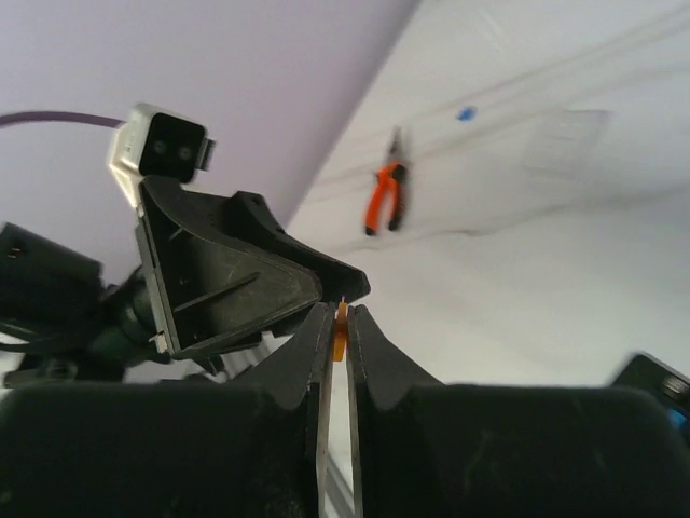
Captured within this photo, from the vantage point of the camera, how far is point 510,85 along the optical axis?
0.47 meters

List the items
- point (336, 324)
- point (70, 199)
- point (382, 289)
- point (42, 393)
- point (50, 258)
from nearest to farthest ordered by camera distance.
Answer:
point (42, 393) → point (336, 324) → point (50, 258) → point (382, 289) → point (70, 199)

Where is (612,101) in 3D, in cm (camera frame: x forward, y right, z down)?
(36.5, 23.1, -13.9)

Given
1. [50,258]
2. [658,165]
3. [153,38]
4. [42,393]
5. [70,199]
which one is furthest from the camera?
[70,199]

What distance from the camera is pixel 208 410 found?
0.114ft

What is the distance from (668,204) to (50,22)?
72.4 cm

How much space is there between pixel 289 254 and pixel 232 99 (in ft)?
1.73

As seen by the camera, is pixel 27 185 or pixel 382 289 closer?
pixel 382 289

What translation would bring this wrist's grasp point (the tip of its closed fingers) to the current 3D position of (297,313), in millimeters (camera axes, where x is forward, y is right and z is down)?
(45, -18, 6)

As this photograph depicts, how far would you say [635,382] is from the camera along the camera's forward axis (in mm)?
270

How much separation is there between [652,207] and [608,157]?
63 millimetres

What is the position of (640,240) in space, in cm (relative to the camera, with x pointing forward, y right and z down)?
(30.5, 21.3, -1.6)

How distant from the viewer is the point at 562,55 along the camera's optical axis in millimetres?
429

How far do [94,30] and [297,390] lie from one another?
2.262ft

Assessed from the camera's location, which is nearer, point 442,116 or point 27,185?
point 442,116

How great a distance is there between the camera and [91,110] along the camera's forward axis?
61.2 cm

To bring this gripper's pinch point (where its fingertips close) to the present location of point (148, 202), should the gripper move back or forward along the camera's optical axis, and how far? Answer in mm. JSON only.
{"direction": "forward", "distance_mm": 68}

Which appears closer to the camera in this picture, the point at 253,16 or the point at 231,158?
the point at 253,16

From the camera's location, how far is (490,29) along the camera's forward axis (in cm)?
54.2

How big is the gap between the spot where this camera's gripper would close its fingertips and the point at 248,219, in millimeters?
133

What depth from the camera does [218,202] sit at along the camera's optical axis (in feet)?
0.88

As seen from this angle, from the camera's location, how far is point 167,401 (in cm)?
3.3

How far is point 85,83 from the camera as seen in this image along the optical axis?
594 mm

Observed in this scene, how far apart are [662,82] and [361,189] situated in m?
0.37

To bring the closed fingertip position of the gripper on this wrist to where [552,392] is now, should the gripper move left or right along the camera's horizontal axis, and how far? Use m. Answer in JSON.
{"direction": "right", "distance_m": 0.022}

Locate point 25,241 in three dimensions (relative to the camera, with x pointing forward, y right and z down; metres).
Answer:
(0.241, -0.186, -0.012)

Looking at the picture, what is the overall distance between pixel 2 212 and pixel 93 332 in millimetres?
522
